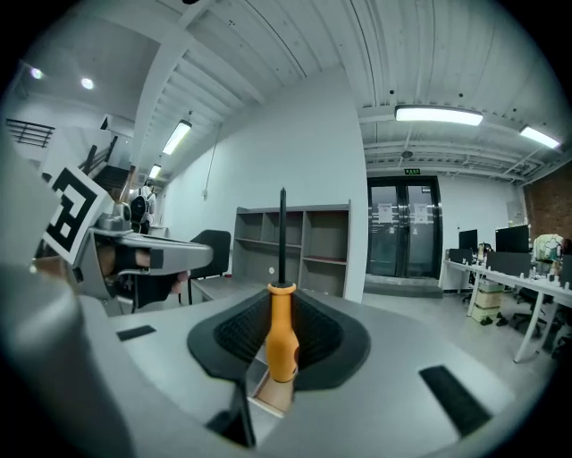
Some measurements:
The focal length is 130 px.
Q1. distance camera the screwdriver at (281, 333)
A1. 10 centimeters.

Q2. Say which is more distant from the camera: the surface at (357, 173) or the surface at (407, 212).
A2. The surface at (407, 212).

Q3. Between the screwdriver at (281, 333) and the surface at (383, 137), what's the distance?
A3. 289 centimeters.

